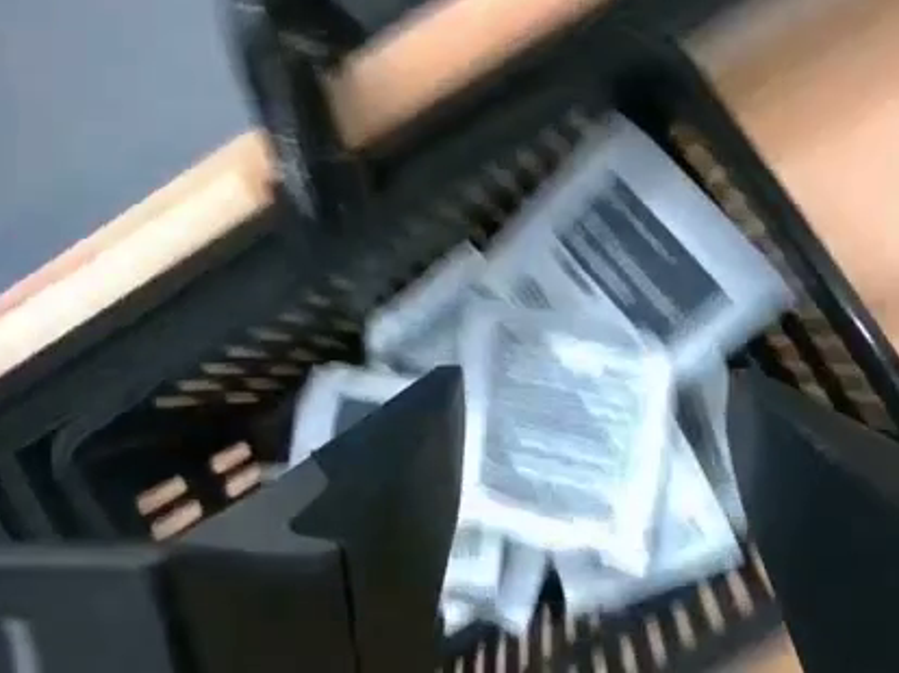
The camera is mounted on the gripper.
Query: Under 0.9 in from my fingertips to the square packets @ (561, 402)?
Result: No.
